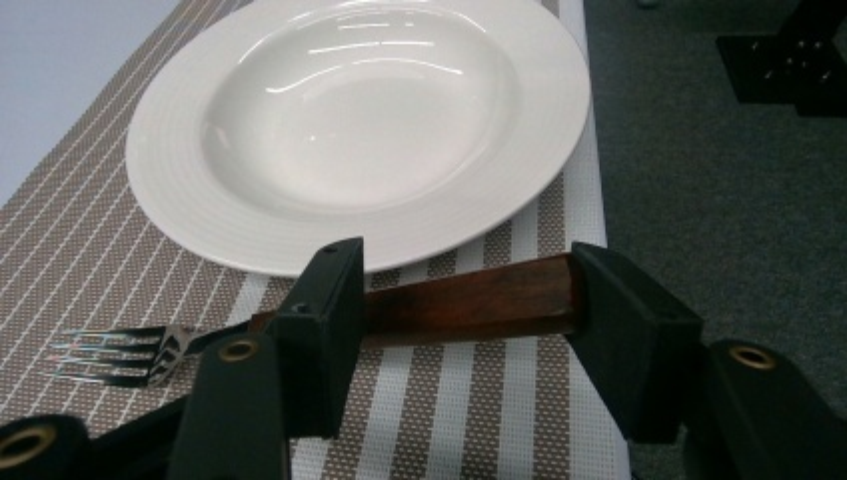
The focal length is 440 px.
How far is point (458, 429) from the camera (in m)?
0.148
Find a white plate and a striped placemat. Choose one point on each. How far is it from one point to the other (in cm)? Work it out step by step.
White plate: pixel (374, 121), depth ≈ 23.2 cm
Striped placemat: pixel (460, 409), depth ≈ 15.1 cm
Difference across the image ≈ 12.8 cm
Depth difference = 23.2 - 15.1 = 8.1 cm
Straight-line distance = sqrt(difference across the image^2 + depth difference^2) = sqrt(12.8^2 + 8.1^2) = 15.1 cm
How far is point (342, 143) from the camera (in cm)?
22.5
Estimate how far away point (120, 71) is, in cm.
29.1
